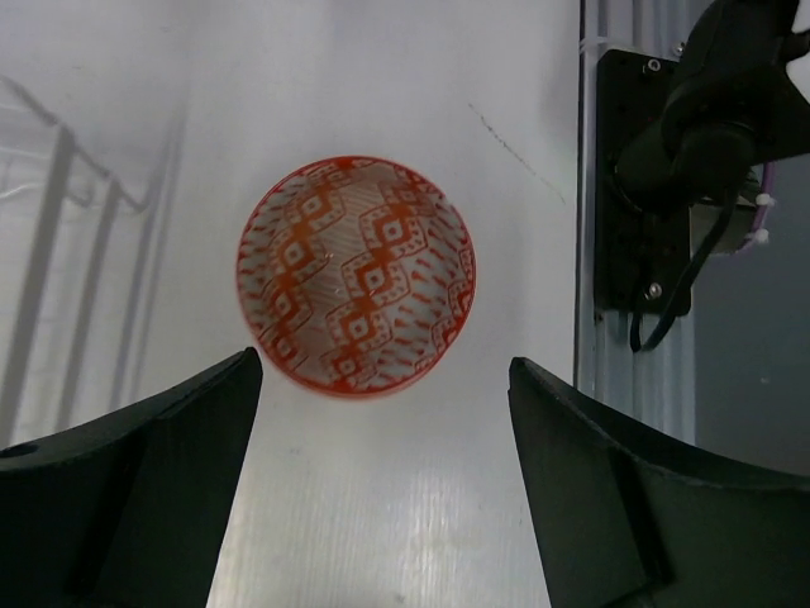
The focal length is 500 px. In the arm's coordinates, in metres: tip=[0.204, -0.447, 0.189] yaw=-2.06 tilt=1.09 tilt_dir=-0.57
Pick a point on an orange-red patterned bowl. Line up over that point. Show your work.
Orange-red patterned bowl: at (356, 265)
Spot straight below the gripper: (360, 384)
Error right in the image: about -0.003 m
Error up in the image: about 0.070 m
Image right, in the arm's axes = (cos(yaw), sin(yaw)) = (cos(-2.06), sin(-2.06)) = (-0.470, -0.883)
Image up, in the arm's axes = (-sin(yaw), cos(yaw)) = (0.883, -0.470)
Move = error right * image right + error up * image up = -0.003 * (-0.470, -0.883) + 0.070 * (0.883, -0.470) = (0.063, -0.030) m
New position = tip + move = (0.204, -0.447) + (0.063, -0.030) = (0.267, -0.477) m
Length of the move = sqrt(0.063^2 + (-0.030)^2) = 0.070 m
Lined up already (within 0.02 m)? 0.070 >= 0.02, so no
